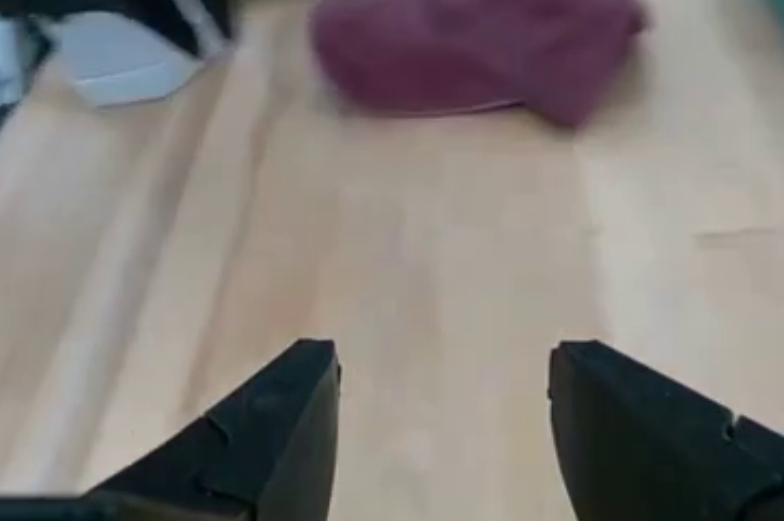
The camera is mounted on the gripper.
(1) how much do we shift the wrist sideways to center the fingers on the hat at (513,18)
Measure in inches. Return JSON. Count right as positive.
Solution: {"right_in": 2.5}
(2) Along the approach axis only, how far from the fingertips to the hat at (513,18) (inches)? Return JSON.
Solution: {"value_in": 12.6}
